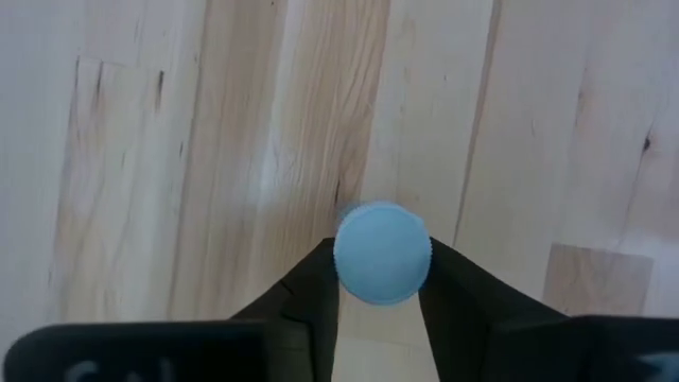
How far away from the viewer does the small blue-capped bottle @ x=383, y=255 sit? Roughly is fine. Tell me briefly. From where the picture was taken, the small blue-capped bottle @ x=383, y=255 is about 0.09m away.
